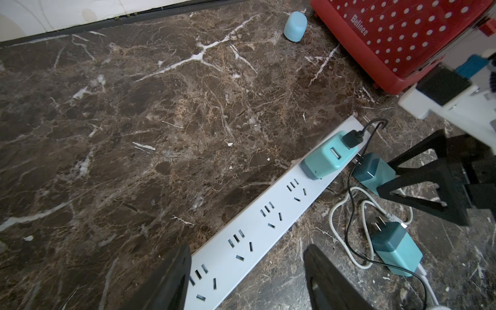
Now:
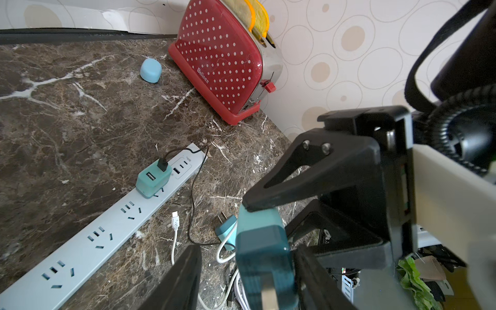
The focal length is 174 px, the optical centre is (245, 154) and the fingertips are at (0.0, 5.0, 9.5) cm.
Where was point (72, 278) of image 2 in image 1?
[251, 253]
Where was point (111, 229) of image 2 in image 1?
[280, 207]
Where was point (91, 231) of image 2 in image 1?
[262, 204]
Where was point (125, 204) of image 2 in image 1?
[290, 182]
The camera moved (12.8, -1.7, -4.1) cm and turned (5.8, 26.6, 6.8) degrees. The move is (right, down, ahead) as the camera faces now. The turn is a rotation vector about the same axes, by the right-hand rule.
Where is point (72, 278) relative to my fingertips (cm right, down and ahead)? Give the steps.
Match in image 1: (251, 253)
Lens distortion: small
Without the rotation = (251, 253) rotated by (-5.8, -26.6, -6.8) degrees = (178, 291)
Shift in x = 178 - 72 = 106 px
Pixels from centre = 178 - 245 = -67 px
Depth = (focal length * move right - pixels from centre * move ahead) / shift = (174 * 12.8 - (-67) * (-4.1)) / 106 = (2227.2 - 274.7) / 106 = 1952.5 / 106 = 18.4 cm
Right of the camera ≈ -18.5 cm
Down from the camera ≈ 12.3 cm
From the fingertips = (right, down, depth) - fingertips = (-18.5, 12.3, 18.4) - (0.0, 5.0, 9.5) = (-18.5, 7.3, 8.9) cm
Between the fingers? no
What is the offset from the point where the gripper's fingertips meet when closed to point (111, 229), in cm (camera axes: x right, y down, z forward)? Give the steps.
Match in image 1: (280, 207)
Lens distortion: small
Without the rotation = (280, 207) rotated by (-5.8, -26.6, -6.8) degrees = (205, 228)
Shift in x = 205 - 111 = 94 px
Pixels from centre = 205 - 245 = -40 px
Depth = (focal length * move right - pixels from centre * move ahead) / shift = (174 * 12.8 - (-40) * (-4.1)) / 94 = (2227.2 - 164) / 94 = 2063.2 / 94 = 21.9 cm
Right of the camera ≈ -16.9 cm
Down from the camera ≈ 8.9 cm
From the fingertips = (right, down, depth) - fingertips = (-16.9, 8.9, 21.9) - (0.0, 5.0, 9.5) = (-16.9, 3.9, 12.4) cm
Between the fingers? no
